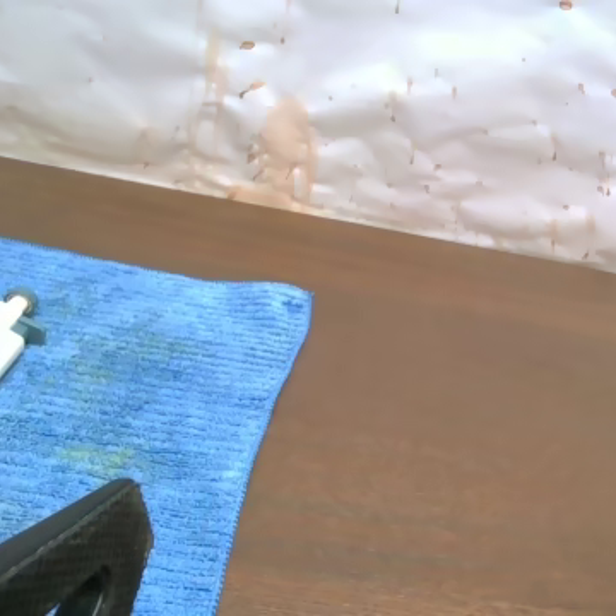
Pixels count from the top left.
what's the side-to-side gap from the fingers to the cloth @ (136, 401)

It comes to 16 cm to the left.

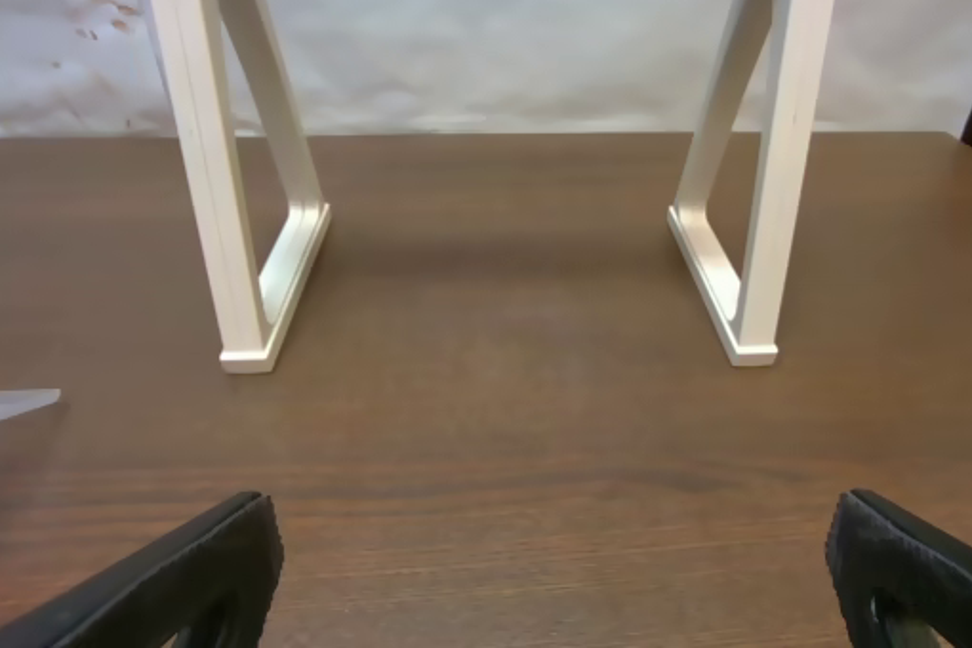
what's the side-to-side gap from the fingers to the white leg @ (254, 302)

It comes to 16 cm to the left.

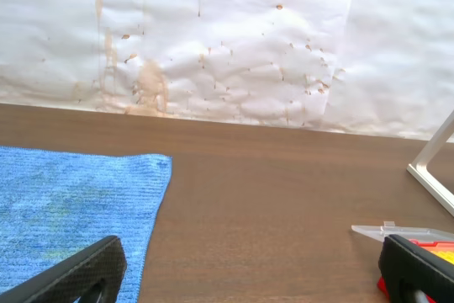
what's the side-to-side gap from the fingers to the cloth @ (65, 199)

It comes to 24 cm to the left.

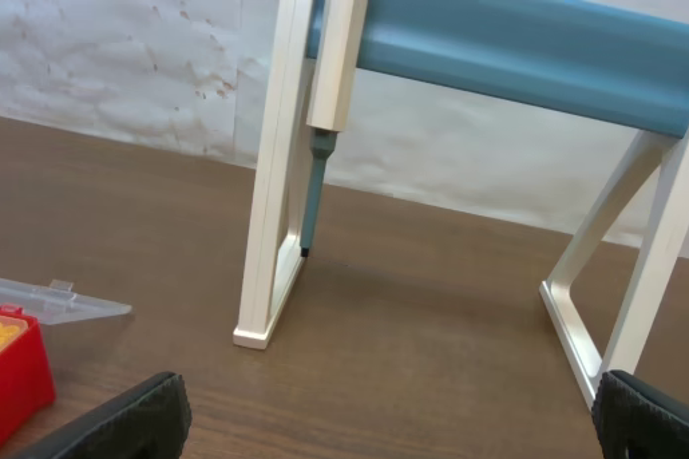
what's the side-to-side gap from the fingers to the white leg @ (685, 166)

It comes to 19 cm to the right.

